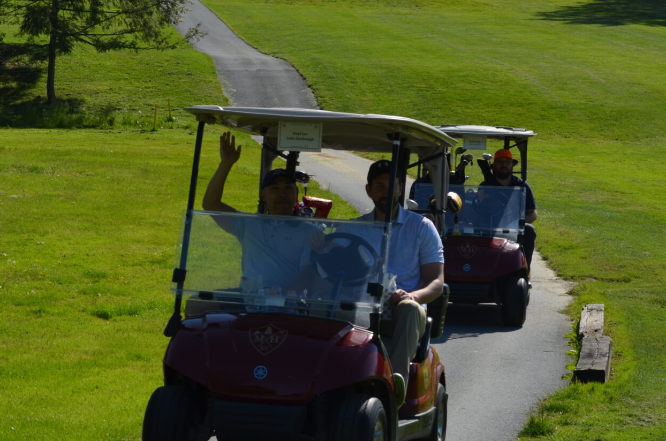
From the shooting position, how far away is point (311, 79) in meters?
50.2

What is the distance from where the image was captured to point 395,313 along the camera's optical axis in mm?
7614

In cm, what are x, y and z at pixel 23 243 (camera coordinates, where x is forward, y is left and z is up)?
(1822, 464, -34)

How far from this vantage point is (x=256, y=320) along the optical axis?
728cm

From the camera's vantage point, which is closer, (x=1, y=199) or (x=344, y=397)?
(x=344, y=397)

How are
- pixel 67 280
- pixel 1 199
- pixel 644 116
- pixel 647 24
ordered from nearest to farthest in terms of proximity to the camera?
pixel 67 280 → pixel 1 199 → pixel 644 116 → pixel 647 24

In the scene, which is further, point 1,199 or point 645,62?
point 645,62

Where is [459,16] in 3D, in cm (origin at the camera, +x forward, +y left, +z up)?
(7192, -737, 1189)

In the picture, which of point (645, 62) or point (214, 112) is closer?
point (214, 112)

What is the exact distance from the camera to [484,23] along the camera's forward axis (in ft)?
227

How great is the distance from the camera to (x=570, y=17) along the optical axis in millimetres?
72329

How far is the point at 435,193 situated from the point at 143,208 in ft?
43.1

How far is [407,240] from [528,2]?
72.4m

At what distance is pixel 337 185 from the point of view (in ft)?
93.1

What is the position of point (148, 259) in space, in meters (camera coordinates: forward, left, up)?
(18.05, 2.74, -0.58)

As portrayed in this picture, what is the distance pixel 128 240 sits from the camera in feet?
63.7

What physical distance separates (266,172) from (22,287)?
292 inches

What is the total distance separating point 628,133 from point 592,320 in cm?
3060

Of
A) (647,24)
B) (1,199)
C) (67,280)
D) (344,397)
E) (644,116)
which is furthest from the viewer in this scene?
(647,24)

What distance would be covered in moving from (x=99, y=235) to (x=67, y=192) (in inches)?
166

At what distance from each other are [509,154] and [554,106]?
31.6m

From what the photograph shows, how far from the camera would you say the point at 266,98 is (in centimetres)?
4633

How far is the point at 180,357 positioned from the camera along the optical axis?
23.4 ft
